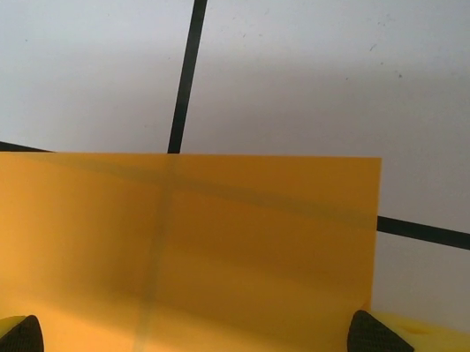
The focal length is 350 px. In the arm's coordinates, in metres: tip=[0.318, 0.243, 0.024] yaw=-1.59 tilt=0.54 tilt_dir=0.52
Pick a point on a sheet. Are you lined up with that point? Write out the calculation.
Sheet: pixel (170, 253)
Spot straight below the gripper: (207, 316)
Gap right in the image ≈ -0.011 m
Gap up in the image ≈ 0.019 m
Image right, in the arm's axes = (cos(yaw), sin(yaw)) = (cos(-1.59), sin(-1.59)) = (-0.019, -1.000)
Image up, in the arm's axes = (-sin(yaw), cos(yaw)) = (1.000, -0.019)
Move = gap right * image right + gap up * image up = -0.011 * (-0.019, -1.000) + 0.019 * (1.000, -0.019) = (0.019, 0.011) m
Target = tip + move = (0.318, 0.243) + (0.019, 0.011) = (0.337, 0.254) m
Length of the move = sqrt(0.019^2 + 0.011^2) = 0.022 m
Lined up (within 0.02 m)? 0.022 >= 0.02, so no
